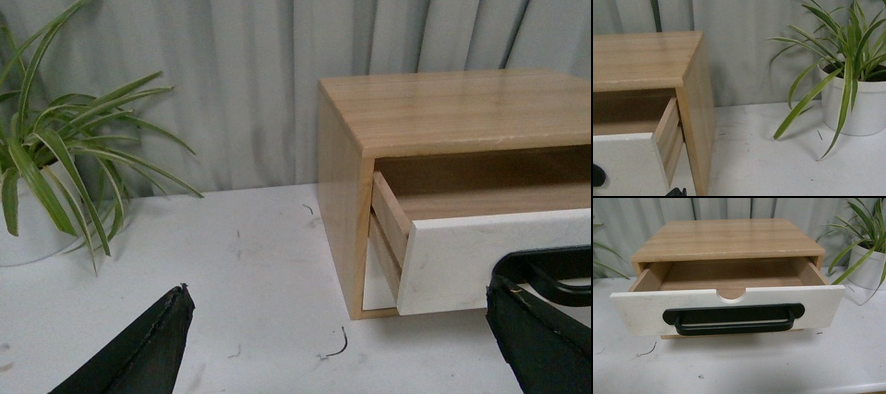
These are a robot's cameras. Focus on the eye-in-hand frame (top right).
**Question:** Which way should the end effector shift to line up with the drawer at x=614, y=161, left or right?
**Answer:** left

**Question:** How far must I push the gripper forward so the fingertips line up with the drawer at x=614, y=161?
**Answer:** roughly 13.9 cm

